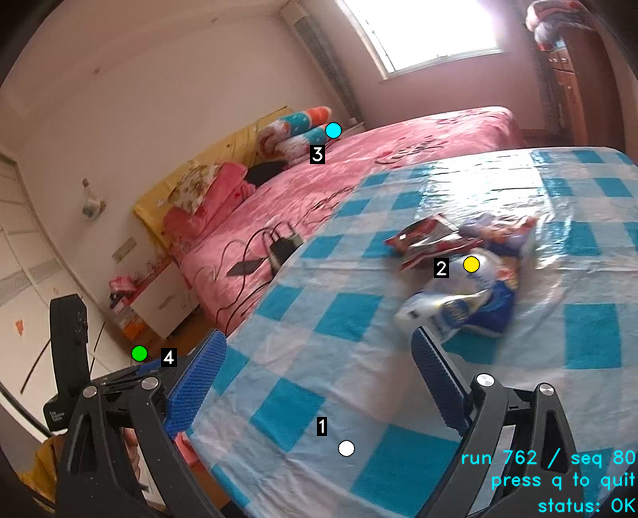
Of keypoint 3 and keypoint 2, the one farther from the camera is keypoint 3.
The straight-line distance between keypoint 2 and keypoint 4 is 90 inches.
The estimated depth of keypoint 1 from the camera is 5 inches.
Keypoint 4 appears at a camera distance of 61 inches.
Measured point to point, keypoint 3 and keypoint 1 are 93 inches apart.
